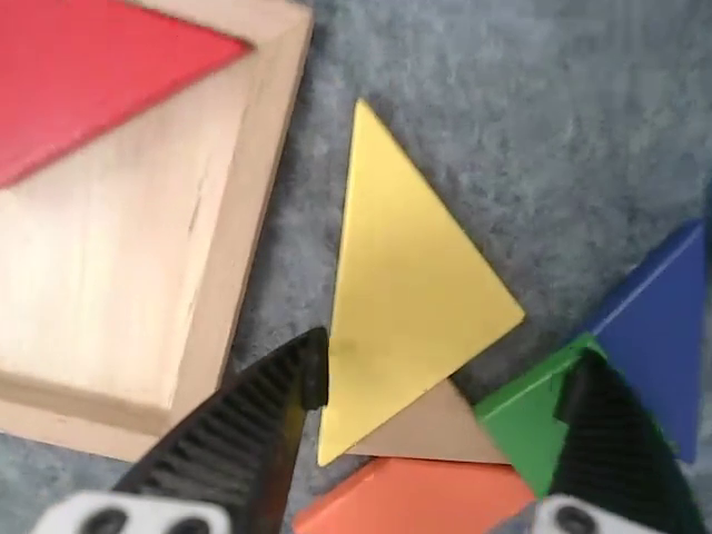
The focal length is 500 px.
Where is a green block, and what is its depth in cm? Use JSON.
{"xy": [515, 414], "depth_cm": 12.8}
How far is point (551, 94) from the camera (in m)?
0.12
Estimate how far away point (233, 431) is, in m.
0.09
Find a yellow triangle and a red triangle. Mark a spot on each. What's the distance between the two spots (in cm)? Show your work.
Yellow triangle: at (421, 303), depth ≈ 13.0 cm
Red triangle: at (85, 63), depth ≈ 11.0 cm
Gap across the image ≈ 9.3 cm
Depth gap = 13.0 − 11.0 = 2.0 cm
Straight-line distance = √(gap across the image² + depth gap²) = √(9.3² + 2.0²) = 9.5 cm
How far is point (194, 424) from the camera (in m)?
0.09
